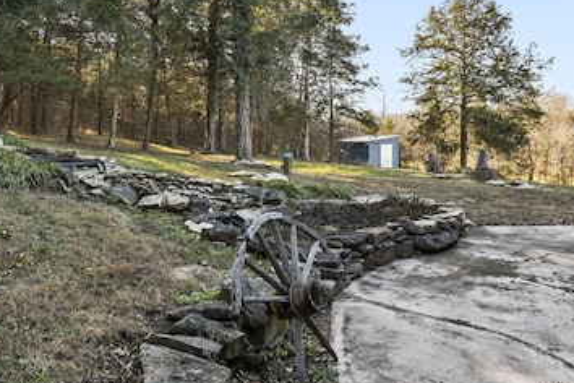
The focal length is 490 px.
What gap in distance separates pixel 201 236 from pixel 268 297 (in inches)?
109

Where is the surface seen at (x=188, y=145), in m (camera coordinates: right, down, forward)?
(-5.02, -2.38, 24.30)

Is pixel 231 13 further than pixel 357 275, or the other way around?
pixel 231 13

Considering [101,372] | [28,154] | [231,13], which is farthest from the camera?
[231,13]

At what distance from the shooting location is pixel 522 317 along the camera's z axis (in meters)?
4.05

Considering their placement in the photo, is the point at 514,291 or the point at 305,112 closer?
the point at 514,291

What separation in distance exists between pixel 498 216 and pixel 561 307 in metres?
5.15

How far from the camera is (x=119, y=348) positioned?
2.72 meters

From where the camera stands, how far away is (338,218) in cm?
676

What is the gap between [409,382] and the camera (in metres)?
2.97

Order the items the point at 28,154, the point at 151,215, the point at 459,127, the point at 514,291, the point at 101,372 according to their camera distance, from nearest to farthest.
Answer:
the point at 101,372
the point at 514,291
the point at 151,215
the point at 28,154
the point at 459,127

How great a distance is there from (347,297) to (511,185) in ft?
41.5

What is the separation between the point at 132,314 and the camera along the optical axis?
10.3ft

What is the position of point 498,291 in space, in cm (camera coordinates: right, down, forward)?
(187, 87, 473)

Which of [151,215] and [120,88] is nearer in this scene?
[151,215]

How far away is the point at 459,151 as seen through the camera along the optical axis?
901 inches

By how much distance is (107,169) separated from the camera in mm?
7540

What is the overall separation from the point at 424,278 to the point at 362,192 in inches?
189

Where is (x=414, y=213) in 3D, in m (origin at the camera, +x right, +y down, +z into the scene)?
(1.77, 0.28, 7.22)

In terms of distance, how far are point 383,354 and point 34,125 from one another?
1965 cm

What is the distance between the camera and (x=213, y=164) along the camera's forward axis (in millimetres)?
12127

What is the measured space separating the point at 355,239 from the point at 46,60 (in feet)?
35.6

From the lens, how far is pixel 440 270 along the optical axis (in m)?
5.53
